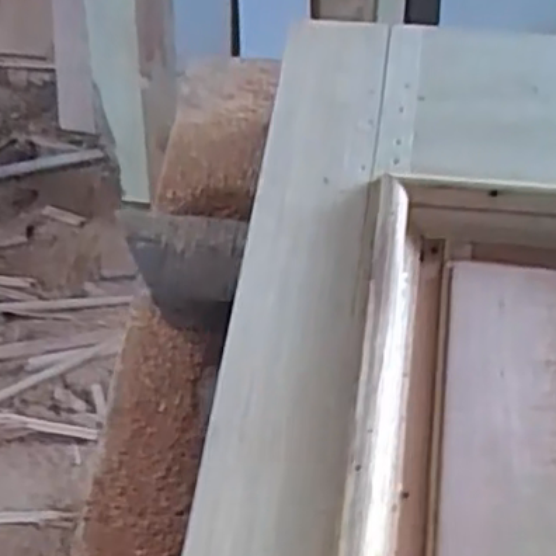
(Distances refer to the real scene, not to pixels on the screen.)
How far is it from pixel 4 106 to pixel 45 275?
1.634 ft

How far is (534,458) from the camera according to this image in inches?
19.81

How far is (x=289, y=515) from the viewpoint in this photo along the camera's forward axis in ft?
1.53

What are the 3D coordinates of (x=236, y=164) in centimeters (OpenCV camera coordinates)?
(-3.5, -9.7, 77.3)

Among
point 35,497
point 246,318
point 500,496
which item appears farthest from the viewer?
point 35,497

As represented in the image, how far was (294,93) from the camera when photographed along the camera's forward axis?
696mm

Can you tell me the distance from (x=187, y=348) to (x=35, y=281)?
1.14 metres

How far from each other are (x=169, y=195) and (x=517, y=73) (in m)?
0.30

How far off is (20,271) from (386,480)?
1379mm

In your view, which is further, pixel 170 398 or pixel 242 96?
pixel 242 96

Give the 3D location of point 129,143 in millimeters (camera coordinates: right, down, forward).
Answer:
(-294, -263, 1788)

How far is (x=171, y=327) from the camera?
26.14 inches

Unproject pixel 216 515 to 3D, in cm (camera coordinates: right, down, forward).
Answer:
(-3.5, 13.5, 47.0)

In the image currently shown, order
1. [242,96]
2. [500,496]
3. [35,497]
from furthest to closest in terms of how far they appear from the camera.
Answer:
[35,497] > [242,96] > [500,496]

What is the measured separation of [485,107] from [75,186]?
4.349ft

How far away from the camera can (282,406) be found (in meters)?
0.52

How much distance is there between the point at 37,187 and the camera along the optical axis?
6.171 ft

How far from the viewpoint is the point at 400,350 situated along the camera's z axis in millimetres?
544

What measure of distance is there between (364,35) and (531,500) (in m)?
0.41

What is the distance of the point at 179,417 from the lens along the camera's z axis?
62.3cm

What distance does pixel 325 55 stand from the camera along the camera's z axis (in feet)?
2.34

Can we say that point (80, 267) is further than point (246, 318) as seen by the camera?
Yes
